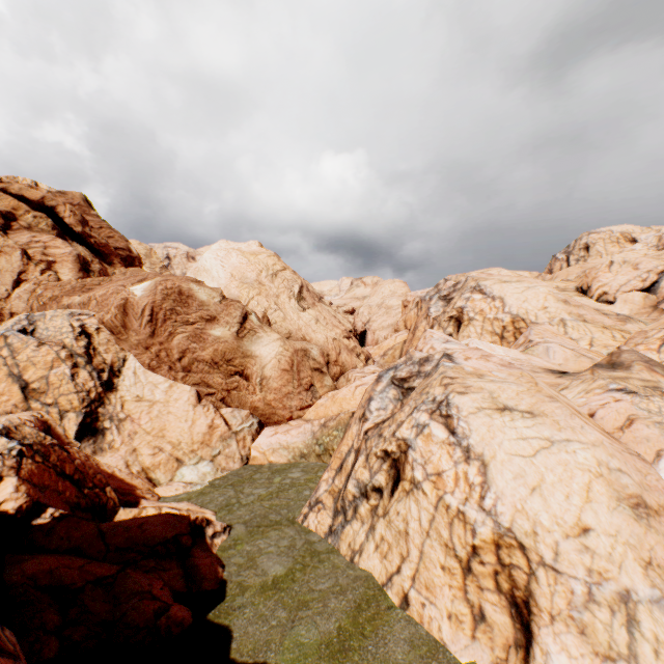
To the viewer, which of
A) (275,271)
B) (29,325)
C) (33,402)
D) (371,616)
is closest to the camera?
(371,616)

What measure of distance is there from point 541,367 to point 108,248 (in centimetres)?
4620

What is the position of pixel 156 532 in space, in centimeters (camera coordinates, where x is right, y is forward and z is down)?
(-628, 1185, 717)

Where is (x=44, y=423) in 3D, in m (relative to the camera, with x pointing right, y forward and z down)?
(-16.27, 18.77, 5.19)

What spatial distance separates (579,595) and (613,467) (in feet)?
11.1

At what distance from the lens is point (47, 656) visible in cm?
754

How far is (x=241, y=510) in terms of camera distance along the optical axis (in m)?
15.8

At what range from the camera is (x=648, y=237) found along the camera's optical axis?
7888cm

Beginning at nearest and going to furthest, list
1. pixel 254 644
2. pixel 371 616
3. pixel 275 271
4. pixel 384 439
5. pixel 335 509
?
1. pixel 254 644
2. pixel 371 616
3. pixel 384 439
4. pixel 335 509
5. pixel 275 271

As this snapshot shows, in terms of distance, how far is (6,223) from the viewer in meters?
31.4

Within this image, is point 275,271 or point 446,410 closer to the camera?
point 446,410

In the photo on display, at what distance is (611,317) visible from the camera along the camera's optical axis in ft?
101

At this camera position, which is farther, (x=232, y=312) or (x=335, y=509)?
(x=232, y=312)

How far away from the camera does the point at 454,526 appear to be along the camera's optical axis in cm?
878

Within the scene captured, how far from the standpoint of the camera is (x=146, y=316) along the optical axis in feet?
79.5

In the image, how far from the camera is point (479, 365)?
1290 centimetres

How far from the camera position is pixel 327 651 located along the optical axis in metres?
8.06

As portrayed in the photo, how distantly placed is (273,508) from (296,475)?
4320 mm

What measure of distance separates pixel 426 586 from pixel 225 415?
19.0 m

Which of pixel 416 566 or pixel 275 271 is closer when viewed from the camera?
pixel 416 566

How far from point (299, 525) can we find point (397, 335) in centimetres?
4613

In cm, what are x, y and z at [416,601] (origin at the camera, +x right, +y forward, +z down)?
(233, 914, 741)

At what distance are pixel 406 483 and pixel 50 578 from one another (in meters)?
10.4
